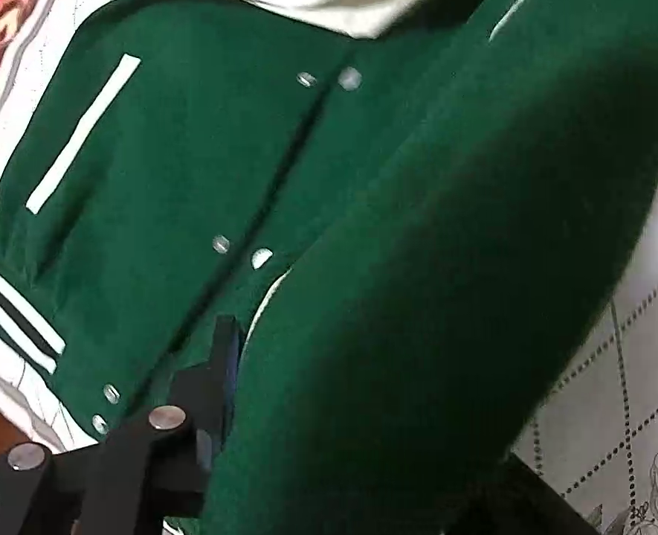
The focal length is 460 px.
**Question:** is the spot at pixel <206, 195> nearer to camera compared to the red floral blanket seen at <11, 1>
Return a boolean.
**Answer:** true

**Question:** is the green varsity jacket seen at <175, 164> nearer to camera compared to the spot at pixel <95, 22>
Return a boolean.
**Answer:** true

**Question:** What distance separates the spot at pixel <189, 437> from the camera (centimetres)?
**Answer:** The camera is 7.3 centimetres from the spot at pixel <189, 437>.

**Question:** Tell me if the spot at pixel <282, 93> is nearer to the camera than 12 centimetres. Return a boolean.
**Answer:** false

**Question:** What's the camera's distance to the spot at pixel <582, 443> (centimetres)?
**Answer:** I'd say 22.7 centimetres.

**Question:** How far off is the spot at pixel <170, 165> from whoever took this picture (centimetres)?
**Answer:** Maybe 30.0 centimetres.

